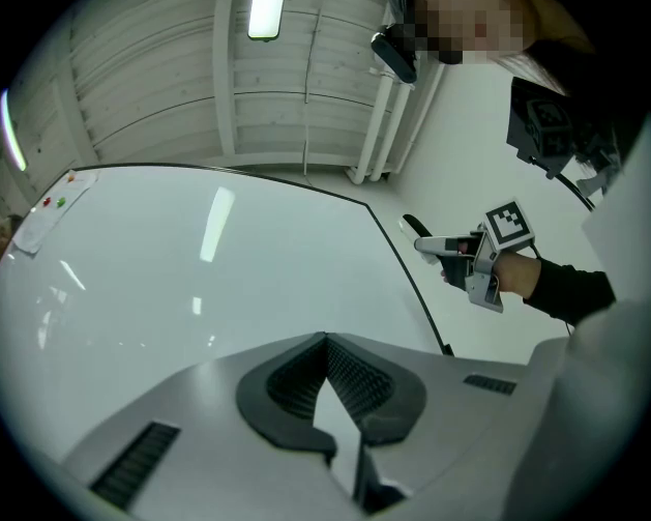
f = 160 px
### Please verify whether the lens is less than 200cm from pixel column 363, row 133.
Yes.

